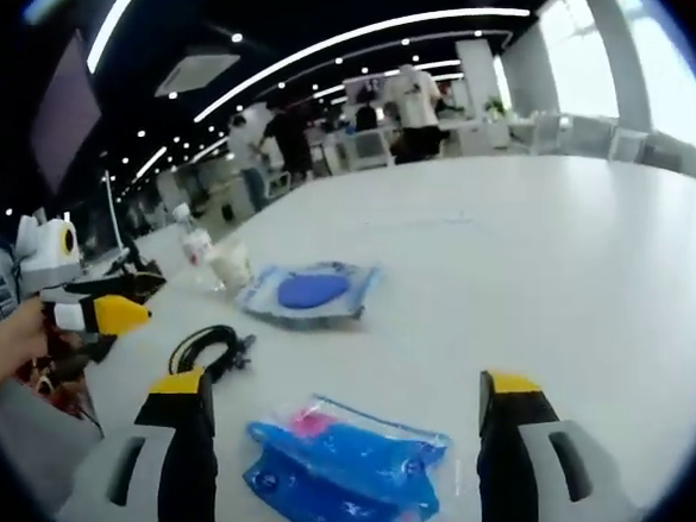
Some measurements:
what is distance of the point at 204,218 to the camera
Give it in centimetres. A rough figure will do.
Around 467 cm
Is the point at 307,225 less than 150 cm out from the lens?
Yes
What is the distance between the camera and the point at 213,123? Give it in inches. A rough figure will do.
Around 174 in
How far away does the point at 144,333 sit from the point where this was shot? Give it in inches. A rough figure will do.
Around 15 in
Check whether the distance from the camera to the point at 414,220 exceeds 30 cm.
Yes
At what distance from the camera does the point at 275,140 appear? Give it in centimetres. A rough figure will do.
Around 282 cm
